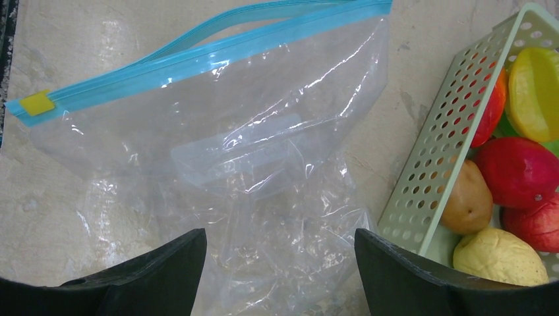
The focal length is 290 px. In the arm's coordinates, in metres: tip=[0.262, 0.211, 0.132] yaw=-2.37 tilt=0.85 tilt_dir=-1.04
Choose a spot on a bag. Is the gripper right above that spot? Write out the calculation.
Bag: at (202, 131)
Going straight down, the gripper lands at: (246, 211)
Error right in the picture ≈ -0.040 m
Error up in the picture ≈ 0.072 m
Picture right, in the arm's axes = (cos(yaw), sin(yaw)) = (cos(-2.37), sin(-2.37)) = (-0.717, -0.697)
Picture up, in the arm's axes = (-sin(yaw), cos(yaw)) = (0.697, -0.717)
Move = error right × picture right + error up × picture up = -0.040 × (-0.717, -0.697) + 0.072 × (0.697, -0.717) = (0.079, -0.024) m
Goal = tip + move = (0.262, 0.211) + (0.079, -0.024) = (0.341, 0.187) m
Distance to move = √(0.079² + (-0.024)²) = 0.083 m
Lined up (within 0.02 m)? 0.083 ≥ 0.02, so no
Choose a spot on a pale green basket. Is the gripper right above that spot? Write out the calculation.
Pale green basket: at (410, 227)
Going straight down, the gripper lands at: (246, 211)
Error right in the picture ≈ 0.132 m
Error up in the picture ≈ -0.013 m
Picture right, in the arm's axes = (cos(yaw), sin(yaw)) = (cos(-2.37), sin(-2.37)) = (-0.717, -0.697)
Picture up, in the arm's axes = (-sin(yaw), cos(yaw)) = (0.697, -0.717)
Move = error right × picture right + error up × picture up = 0.132 × (-0.717, -0.697) + (-0.013) × (0.697, -0.717) = (-0.104, -0.083) m
Goal = tip + move = (0.262, 0.211) + (-0.104, -0.083) = (0.158, 0.128) m
Distance to move = √((-0.104)² + (-0.083)²) = 0.133 m
Lined up (within 0.02 m)? 0.133 ≥ 0.02, so no
